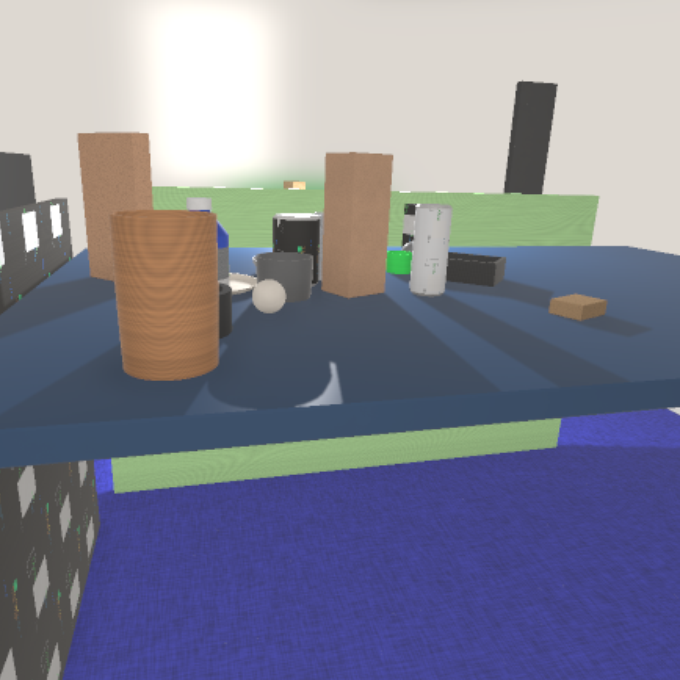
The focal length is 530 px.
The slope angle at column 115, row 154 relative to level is 90 degrees.
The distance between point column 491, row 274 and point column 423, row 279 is 15.8 cm.
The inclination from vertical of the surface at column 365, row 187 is 0 degrees.
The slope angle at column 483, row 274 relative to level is 90 degrees.
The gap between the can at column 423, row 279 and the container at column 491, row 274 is 8.9 cm.
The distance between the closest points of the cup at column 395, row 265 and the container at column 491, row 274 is 2.8 cm.
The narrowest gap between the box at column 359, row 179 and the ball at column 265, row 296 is 12.0 cm.
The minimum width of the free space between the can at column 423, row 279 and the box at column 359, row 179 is 4.0 cm.
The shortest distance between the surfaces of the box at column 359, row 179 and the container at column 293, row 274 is 3.0 cm.
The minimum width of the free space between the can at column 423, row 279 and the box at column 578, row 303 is 15.3 cm.
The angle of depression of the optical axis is 18 degrees.
